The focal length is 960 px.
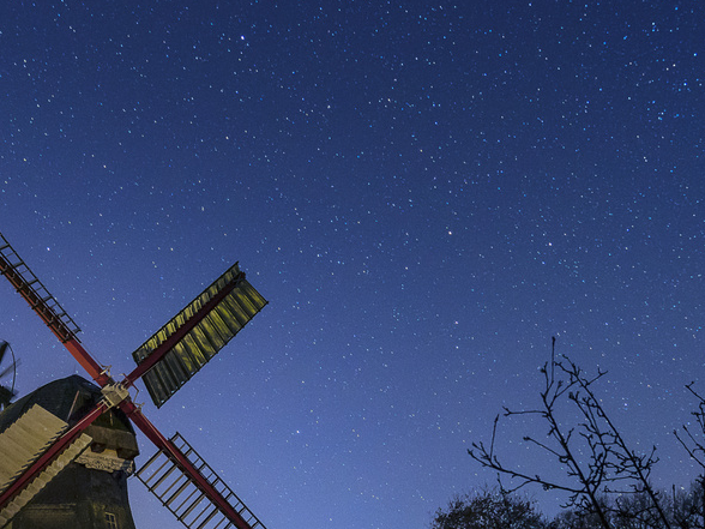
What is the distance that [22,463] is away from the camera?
25.2 metres

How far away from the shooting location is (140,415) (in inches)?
1153

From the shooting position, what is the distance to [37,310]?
30131mm

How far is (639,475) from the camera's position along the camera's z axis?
4.68m

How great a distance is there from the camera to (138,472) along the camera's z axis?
28.7 meters

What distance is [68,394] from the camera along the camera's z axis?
89.6 feet

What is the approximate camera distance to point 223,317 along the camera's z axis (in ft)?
113
